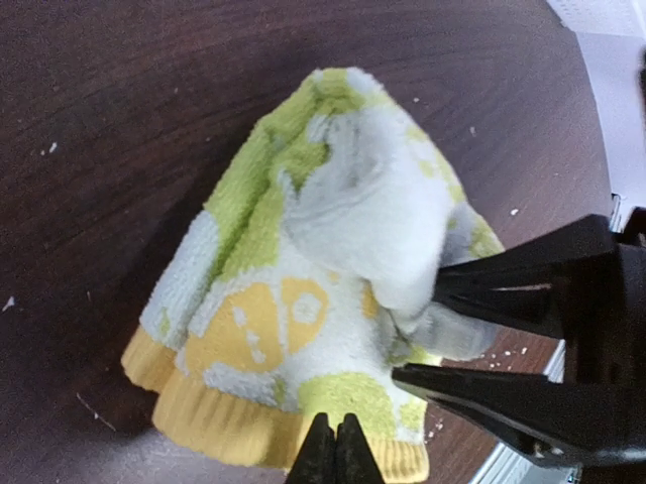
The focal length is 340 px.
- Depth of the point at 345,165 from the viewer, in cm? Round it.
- Roughly 8 centimeters.
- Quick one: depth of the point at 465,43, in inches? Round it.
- Roughly 7 inches.
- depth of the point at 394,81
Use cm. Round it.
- Roughly 14 centimeters.
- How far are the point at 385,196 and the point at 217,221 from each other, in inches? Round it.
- Roughly 2 inches.
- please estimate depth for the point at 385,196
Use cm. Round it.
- Roughly 8 centimeters.
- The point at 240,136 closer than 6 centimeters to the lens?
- No.
